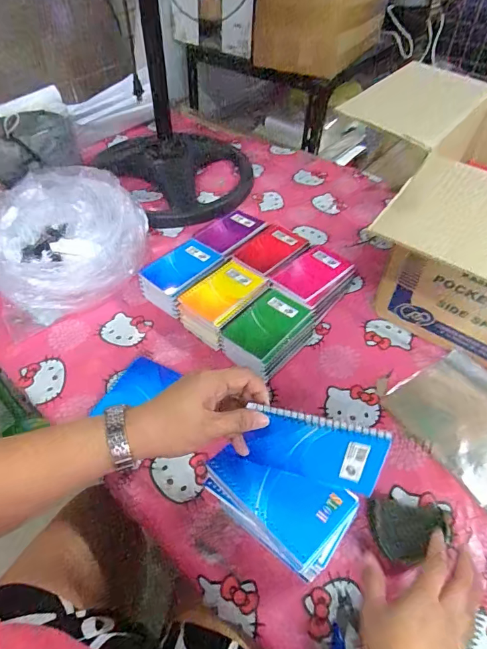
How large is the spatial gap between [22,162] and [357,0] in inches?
32.02

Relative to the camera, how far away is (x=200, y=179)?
1004 millimetres

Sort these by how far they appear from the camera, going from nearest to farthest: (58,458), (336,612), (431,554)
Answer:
(58,458), (431,554), (336,612)

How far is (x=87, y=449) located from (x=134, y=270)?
17.46 inches

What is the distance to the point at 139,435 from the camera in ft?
1.12

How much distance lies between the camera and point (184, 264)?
720 millimetres

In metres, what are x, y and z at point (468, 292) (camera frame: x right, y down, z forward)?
(0.316, -0.045, 0.581)

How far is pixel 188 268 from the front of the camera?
0.72 m

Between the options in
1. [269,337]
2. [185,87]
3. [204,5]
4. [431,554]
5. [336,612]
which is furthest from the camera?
[185,87]

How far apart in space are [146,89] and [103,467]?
1.11 m

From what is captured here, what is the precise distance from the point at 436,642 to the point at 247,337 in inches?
15.84

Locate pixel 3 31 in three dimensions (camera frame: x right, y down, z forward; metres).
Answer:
(-0.526, -0.642, 0.908)

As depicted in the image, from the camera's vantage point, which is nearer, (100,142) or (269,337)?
(269,337)

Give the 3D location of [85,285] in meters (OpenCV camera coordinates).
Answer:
(-0.261, -0.065, 0.681)

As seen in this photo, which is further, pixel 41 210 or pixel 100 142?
pixel 100 142

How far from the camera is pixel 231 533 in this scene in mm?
480

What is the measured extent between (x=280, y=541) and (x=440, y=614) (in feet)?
0.48

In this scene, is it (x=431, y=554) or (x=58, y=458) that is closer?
(x=58, y=458)

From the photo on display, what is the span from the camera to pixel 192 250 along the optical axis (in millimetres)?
740

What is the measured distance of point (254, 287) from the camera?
68.3 centimetres

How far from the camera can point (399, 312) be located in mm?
679

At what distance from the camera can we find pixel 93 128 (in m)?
1.05

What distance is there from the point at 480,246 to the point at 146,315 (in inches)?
19.90
